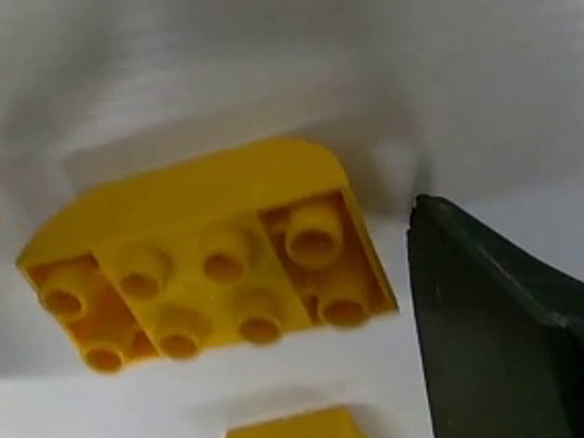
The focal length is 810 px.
distance from camera to point [72, 52] (inches): 5.3
camera depth of point [246, 228] (inches): 5.4
farther item, point [457, 37] vs point [203, 398]: point [203, 398]
Euclidean distance point [246, 228] to point [13, 37] (inches): 2.1
point [66, 111] to point [72, 52] dist (inches): 0.5
point [66, 111] depth estimate (inches): 5.6
point [13, 37] depth estimate (inches): 5.3
point [111, 29] distance from lens (inches): 5.2
